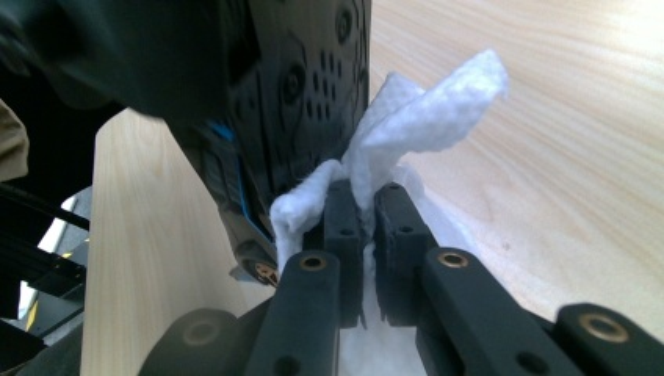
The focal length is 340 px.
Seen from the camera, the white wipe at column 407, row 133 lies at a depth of 3.5 inches.
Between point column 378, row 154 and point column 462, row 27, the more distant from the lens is point column 462, row 27.
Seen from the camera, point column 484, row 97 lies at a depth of 3.2 inches.
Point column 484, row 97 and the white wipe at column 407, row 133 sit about 0.8 inches from each other.
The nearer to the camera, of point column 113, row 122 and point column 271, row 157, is point column 271, row 157.
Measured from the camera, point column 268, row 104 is 3.2 inches away.
